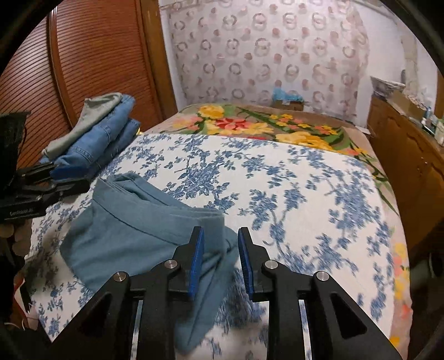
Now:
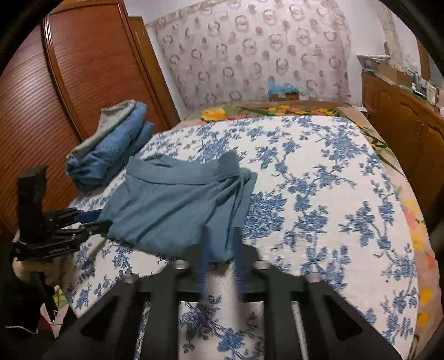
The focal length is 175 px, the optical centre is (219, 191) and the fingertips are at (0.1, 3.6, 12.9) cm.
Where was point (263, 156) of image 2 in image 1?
[258, 208]
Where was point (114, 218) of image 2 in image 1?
[73, 255]
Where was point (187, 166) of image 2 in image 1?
[160, 206]
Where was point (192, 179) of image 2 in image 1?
[163, 232]
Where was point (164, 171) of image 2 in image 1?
[134, 205]
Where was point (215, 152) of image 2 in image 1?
[200, 185]
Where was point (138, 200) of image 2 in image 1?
[101, 240]
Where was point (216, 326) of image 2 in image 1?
out of view
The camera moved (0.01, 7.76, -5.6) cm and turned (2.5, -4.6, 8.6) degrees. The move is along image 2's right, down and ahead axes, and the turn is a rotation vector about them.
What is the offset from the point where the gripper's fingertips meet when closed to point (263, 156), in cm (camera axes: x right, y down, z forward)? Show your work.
Same point in image 1: (258, 208)
Lens distortion: small
Corrected for the turn = (258, 208) rotated by (-2.5, 4.6, -8.6) degrees = (276, 209)
Disparity in y = 209 - 156 = 53 px
Pixels from centre = 209 - 191 = 18 px
Depth = (focal length * move down - pixels from centre * move ahead) / disparity = (175 * 7.76 - 18 * (-5.6)) / 53 = (1358 - (-100.8)) / 53 = 1458.8 / 53 = 27.5 cm
Right of the camera ≈ 7.2 cm
Down from the camera ≈ -5.7 cm
Offset = (right, down, depth) - fingertips = (7.2, -5.7, 27.5) - (0.1, 3.6, 12.9) = (7.1, -9.3, 14.6) cm
Would the fingertips close on that exact spot? no
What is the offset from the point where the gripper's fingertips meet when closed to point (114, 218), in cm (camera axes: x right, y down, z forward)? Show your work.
Same point in image 1: (73, 255)
Lens distortion: too large to triangulate
Depth ≈ 22.2 cm
Right of the camera ≈ -15.4 cm
Down from the camera ≈ 4.0 cm
Offset = (right, down, depth) - fingertips = (-15.4, 4.0, 22.2) - (0.1, 3.6, 12.9) = (-15.5, 0.4, 9.3) cm
Would the fingertips close on that exact spot? no
